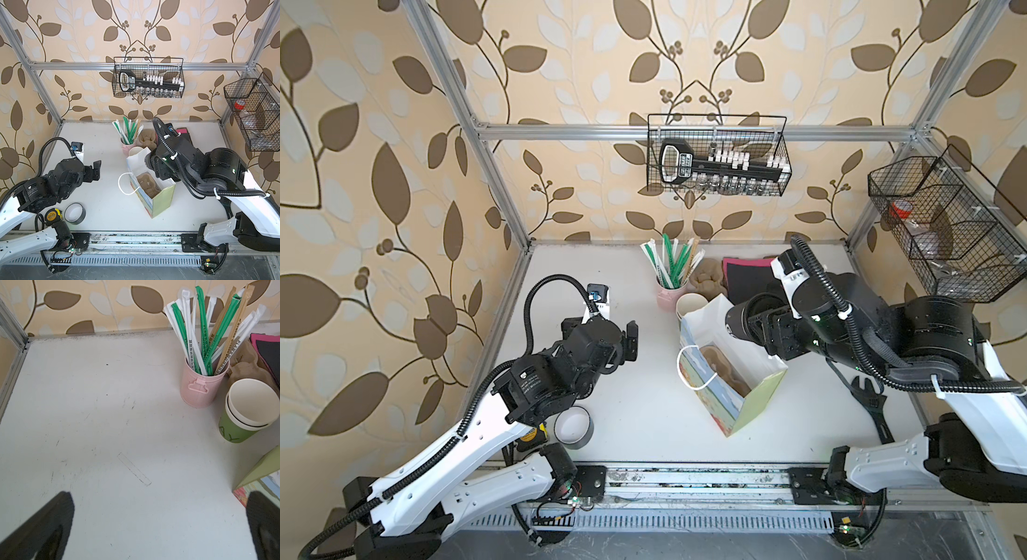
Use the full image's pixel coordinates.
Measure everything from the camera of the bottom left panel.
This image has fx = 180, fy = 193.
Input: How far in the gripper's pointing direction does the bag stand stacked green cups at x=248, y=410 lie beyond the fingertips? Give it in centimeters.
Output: 21 centimeters
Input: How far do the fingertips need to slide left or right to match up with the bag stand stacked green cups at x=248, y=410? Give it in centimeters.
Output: right 16 centimeters
